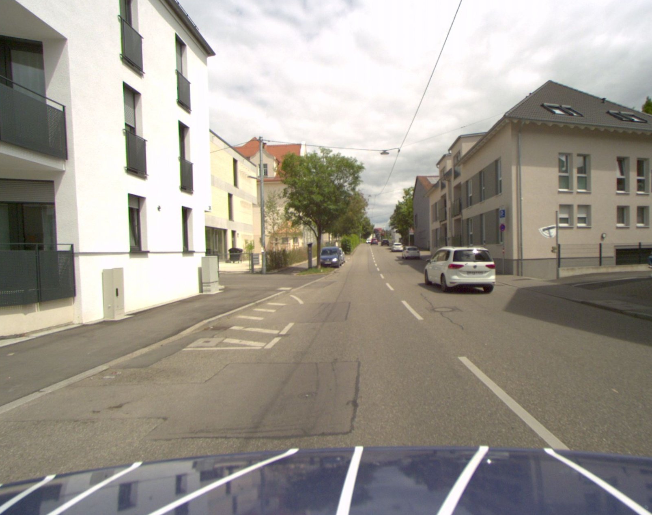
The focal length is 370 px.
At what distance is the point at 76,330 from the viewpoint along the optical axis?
8.60 metres

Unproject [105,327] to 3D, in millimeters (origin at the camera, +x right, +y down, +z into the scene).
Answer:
(-4980, 1621, 8982)

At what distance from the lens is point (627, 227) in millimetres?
20205

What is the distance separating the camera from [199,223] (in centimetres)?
1445

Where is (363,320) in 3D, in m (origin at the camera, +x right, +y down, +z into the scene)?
(0.98, 1.56, 9.13)

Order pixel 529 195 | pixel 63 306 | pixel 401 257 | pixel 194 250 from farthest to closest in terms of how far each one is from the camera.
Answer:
1. pixel 401 257
2. pixel 529 195
3. pixel 194 250
4. pixel 63 306

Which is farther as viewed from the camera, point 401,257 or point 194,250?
point 401,257

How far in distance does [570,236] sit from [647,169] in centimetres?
734

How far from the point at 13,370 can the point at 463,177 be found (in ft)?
95.1

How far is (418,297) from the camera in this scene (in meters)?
12.5

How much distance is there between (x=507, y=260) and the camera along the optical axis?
19.7 m

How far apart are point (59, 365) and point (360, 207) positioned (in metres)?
52.0

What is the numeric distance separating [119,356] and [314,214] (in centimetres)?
1869

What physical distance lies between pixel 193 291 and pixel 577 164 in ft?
67.9

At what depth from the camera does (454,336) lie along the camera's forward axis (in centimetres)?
696

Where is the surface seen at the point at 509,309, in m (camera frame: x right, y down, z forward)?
(5.09, 1.43, 9.70)

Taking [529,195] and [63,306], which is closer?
[63,306]

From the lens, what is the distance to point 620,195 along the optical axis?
20.2 m

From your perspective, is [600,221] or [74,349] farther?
[600,221]

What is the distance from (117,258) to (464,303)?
31.2 feet

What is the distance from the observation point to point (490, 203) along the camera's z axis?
2231 cm

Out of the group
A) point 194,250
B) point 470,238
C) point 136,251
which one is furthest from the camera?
point 470,238

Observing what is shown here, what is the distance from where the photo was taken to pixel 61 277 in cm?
839
